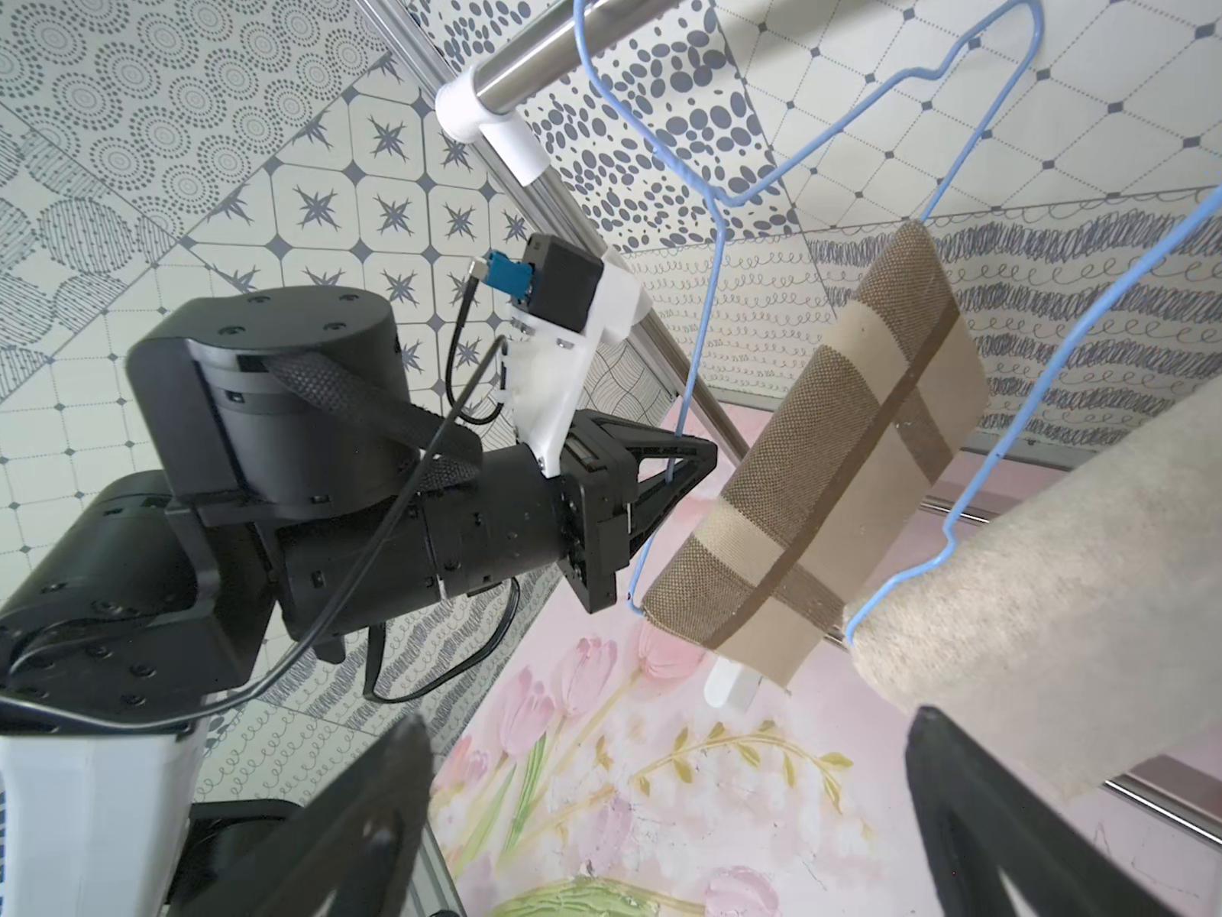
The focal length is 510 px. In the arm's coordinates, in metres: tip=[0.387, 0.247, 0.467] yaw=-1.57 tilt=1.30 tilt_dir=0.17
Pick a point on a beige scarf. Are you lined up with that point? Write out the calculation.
Beige scarf: pixel (1127, 556)
Spot straight below the gripper: below the image
Error right in the image ≈ 0.122 m
Error up in the image ≈ 0.086 m
Image right, in the arm's axes = (cos(yaw), sin(yaw)) = (cos(-1.57), sin(-1.57)) = (0.001, -1.000)
Image up, in the arm's axes = (-sin(yaw), cos(yaw)) = (1.000, 0.001)
Move = error right × image right + error up × image up = 0.122 × (0.001, -1.000) + 0.086 × (1.000, 0.001) = (0.086, -0.122) m
Goal = tip + move = (0.387, 0.247) + (0.086, -0.122) = (0.473, 0.125) m
Distance to move = √(0.086² + (-0.122)²) = 0.149 m
Lined up (within 0.02 m)? 0.149 ≥ 0.02, so no
